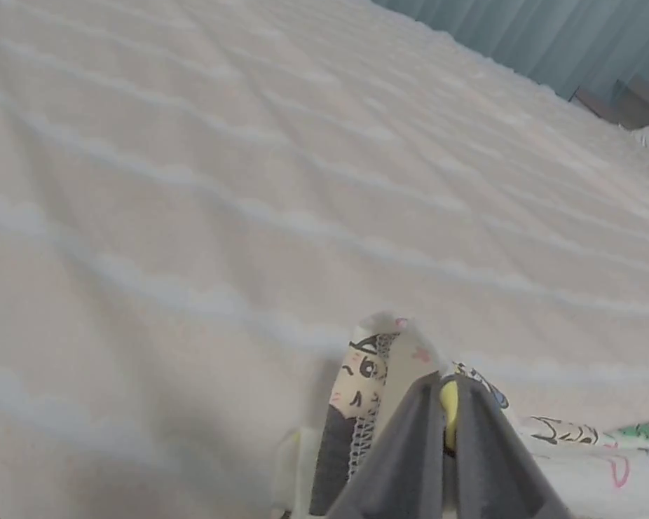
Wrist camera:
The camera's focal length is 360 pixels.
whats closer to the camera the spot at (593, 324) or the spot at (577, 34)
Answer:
spot at (593, 324)
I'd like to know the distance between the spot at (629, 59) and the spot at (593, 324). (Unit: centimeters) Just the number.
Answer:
178.8
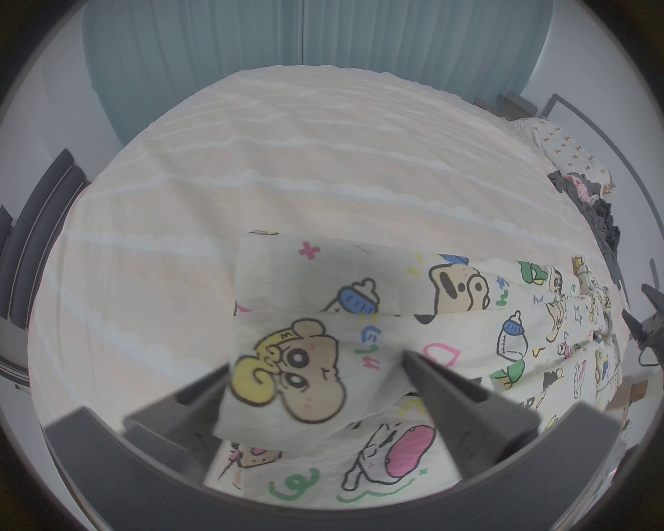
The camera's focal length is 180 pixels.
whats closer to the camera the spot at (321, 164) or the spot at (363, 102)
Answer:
spot at (321, 164)
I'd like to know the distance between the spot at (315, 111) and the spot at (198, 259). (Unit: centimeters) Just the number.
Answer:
27.1
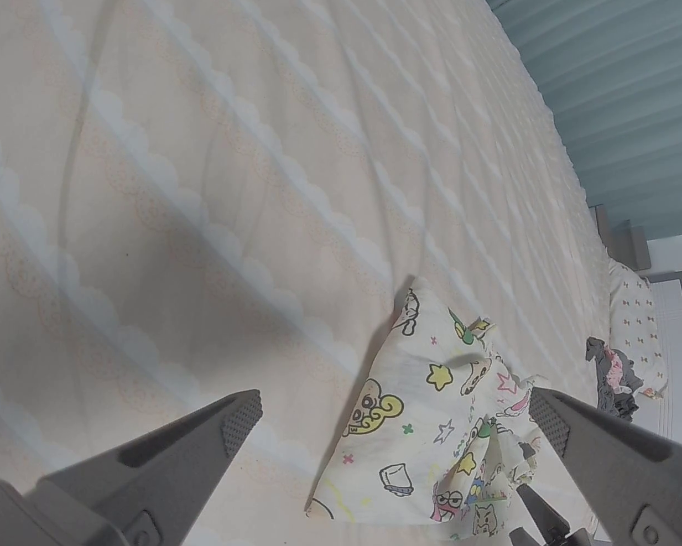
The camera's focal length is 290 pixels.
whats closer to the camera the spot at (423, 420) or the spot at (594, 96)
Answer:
spot at (423, 420)
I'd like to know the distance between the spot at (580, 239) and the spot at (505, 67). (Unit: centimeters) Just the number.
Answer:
62.0
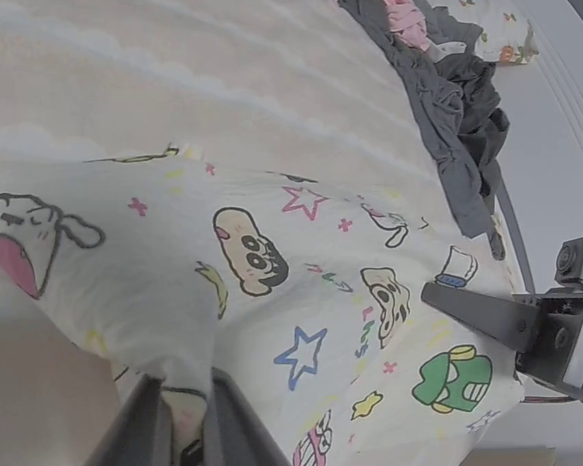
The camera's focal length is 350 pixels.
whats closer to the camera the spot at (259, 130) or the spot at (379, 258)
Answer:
spot at (379, 258)
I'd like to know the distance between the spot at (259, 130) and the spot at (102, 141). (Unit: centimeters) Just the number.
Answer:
12.7
